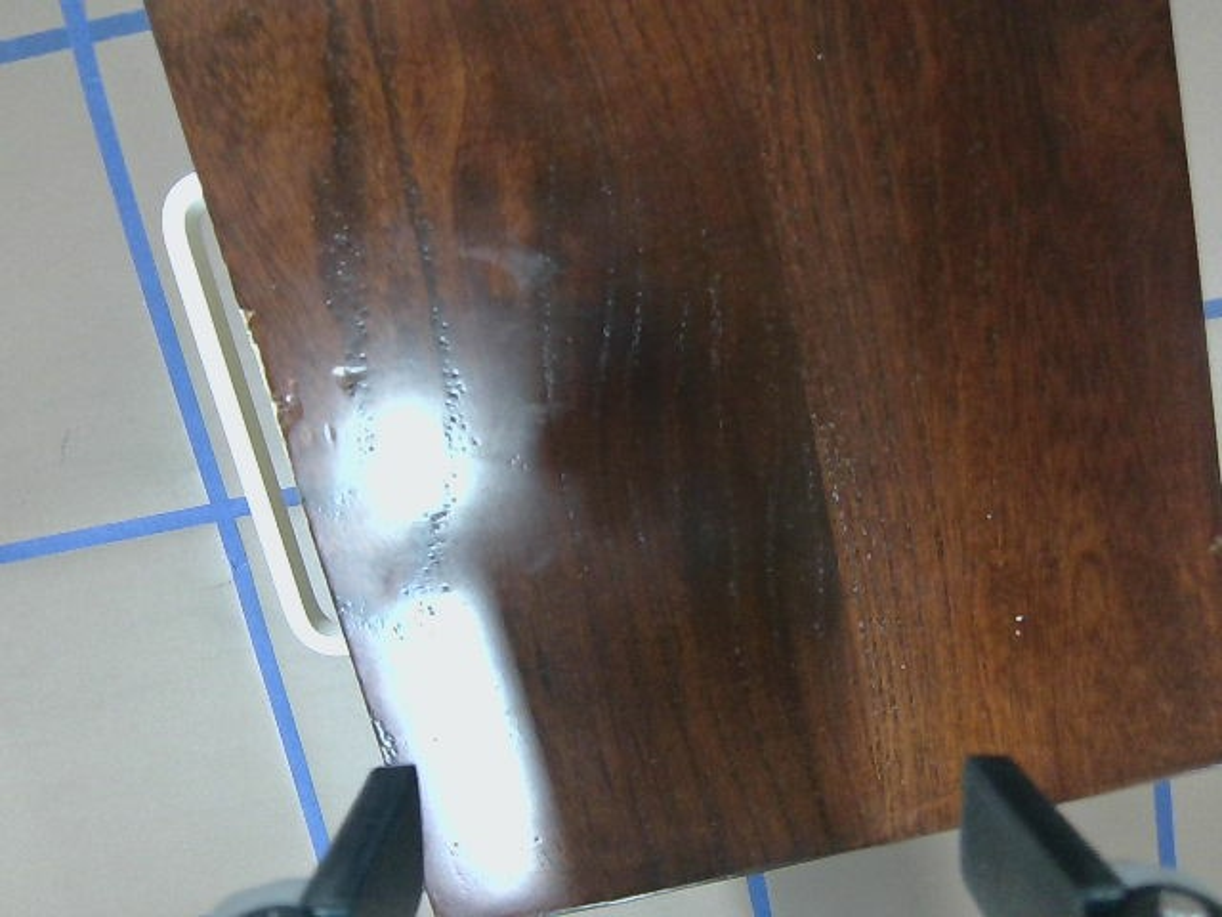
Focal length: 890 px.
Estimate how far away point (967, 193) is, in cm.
23.9
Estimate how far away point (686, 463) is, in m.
0.252
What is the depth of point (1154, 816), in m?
0.513
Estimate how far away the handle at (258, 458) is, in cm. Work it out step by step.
Real span ≈ 16.1 cm
Opposite edges: (173, 188), (320, 652)
Span in pixels = √((320 − 173)² + (652 − 188)²) = 487 px
Depth = focal length × real span ÷ span in pixels = 890 × 16.1 ÷ 487 = 29.4 cm
